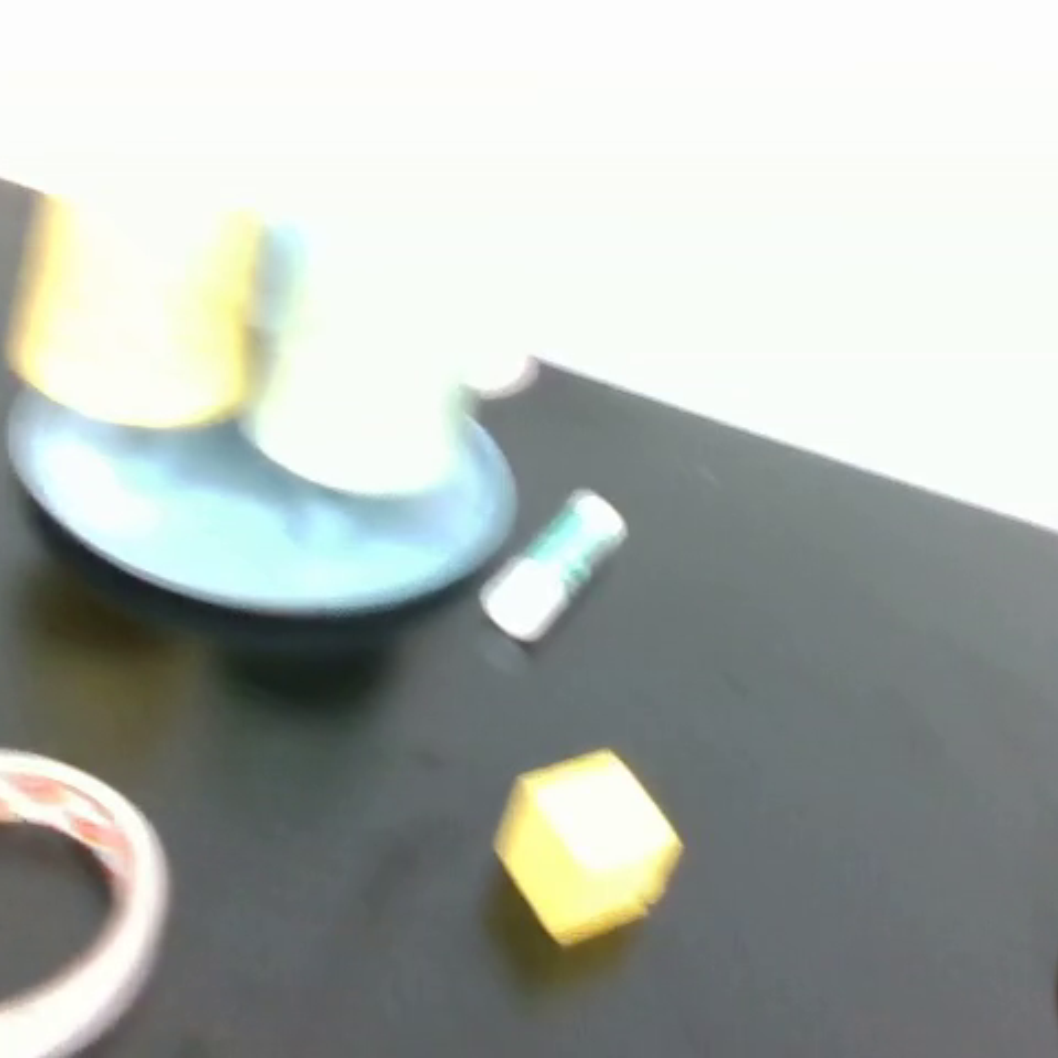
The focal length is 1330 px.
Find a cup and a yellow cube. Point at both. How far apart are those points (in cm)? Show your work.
Cup: at (137, 287), depth ≈ 44.8 cm
Yellow cube: at (587, 847), depth ≈ 40.8 cm
Gap across the image ≈ 23.4 cm
Depth gap = 44.8 - 40.8 = 4.0 cm
Distance = √(gap across the image² + depth gap²) = √(23.4² + 4.0²) = 23.7 cm
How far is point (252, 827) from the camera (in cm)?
42.2
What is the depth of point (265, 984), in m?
0.382
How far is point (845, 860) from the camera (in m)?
0.494
